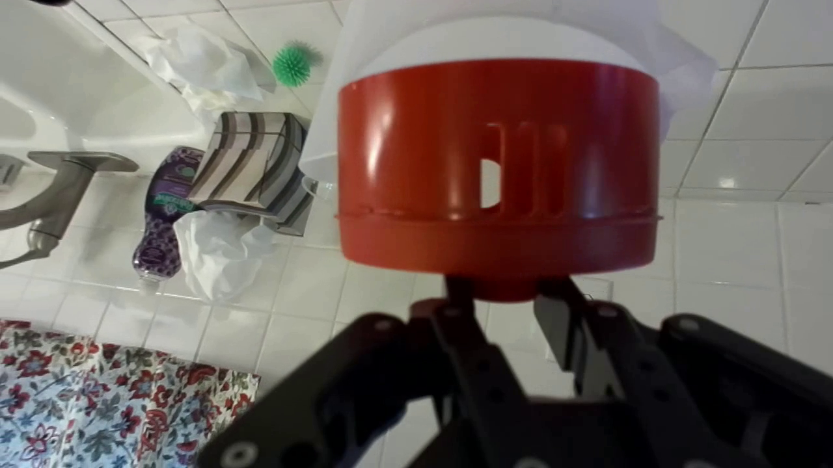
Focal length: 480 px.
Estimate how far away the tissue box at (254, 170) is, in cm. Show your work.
Actual span ≈ 13.7 cm
Opposite edges: (244, 215), (269, 112)
Span in pixels = √((269 − 244)² + (215 − 112)²) = 106 px
Depth = focal length × actual span / span in pixels = 480 × 13.7 / 106 = 62.0 cm
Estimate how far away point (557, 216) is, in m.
0.131
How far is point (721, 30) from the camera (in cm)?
37.6
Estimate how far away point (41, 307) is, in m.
0.900
